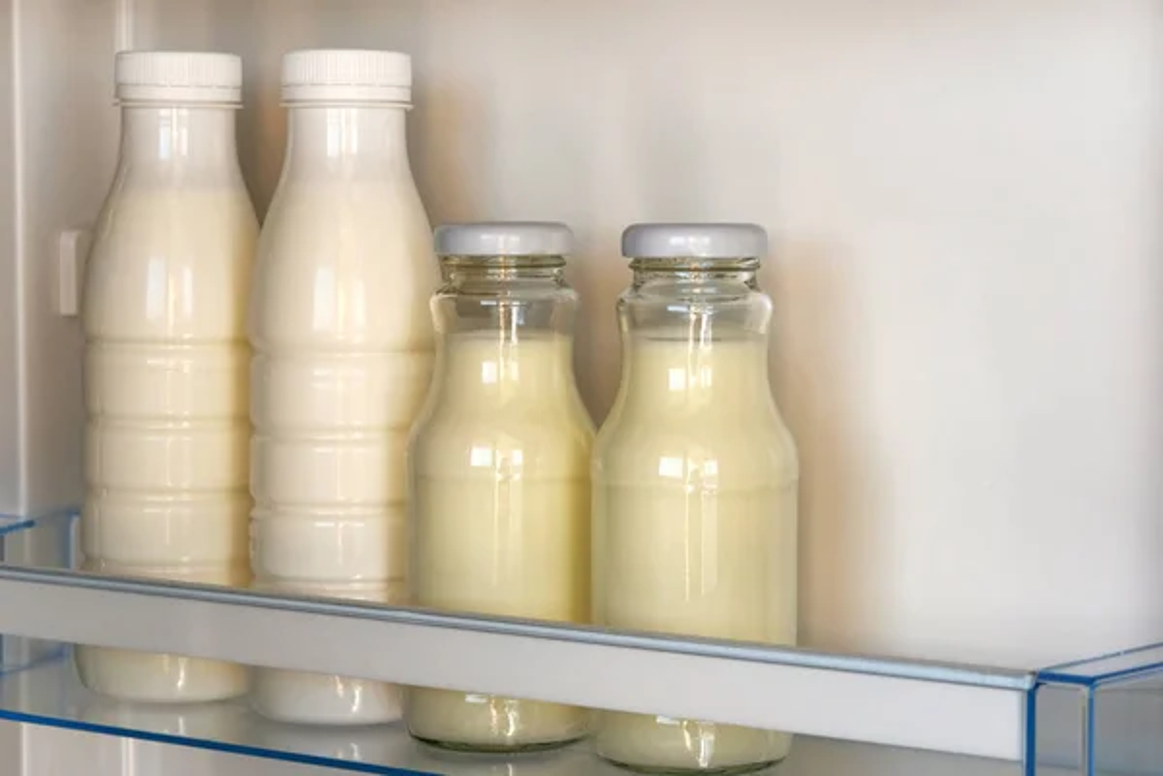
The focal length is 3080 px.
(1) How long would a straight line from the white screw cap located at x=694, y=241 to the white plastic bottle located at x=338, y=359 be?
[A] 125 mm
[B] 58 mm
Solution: [A] 125 mm
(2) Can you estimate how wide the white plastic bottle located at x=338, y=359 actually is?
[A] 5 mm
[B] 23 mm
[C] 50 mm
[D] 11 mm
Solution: [C] 50 mm
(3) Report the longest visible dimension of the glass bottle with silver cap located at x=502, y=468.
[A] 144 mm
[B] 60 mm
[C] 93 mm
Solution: [A] 144 mm
